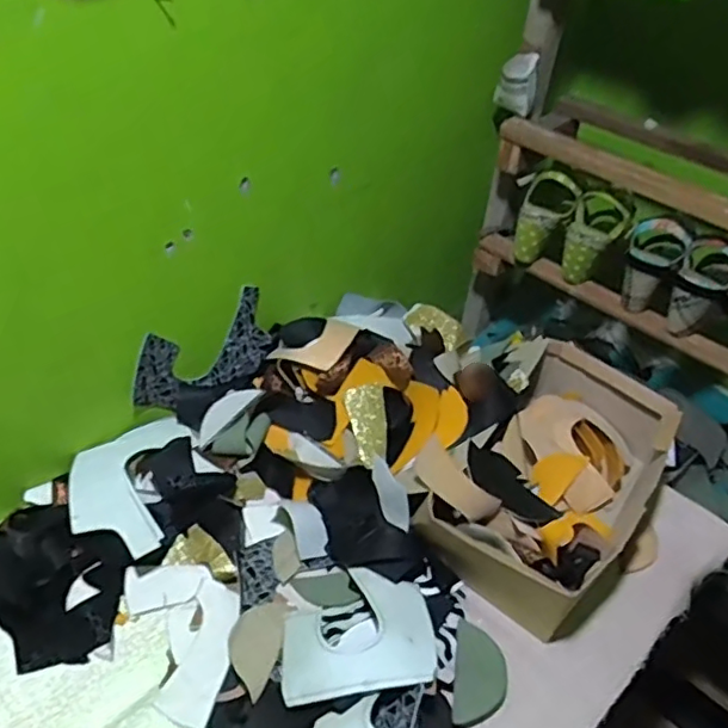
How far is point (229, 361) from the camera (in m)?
0.846
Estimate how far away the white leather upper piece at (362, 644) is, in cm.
67.7
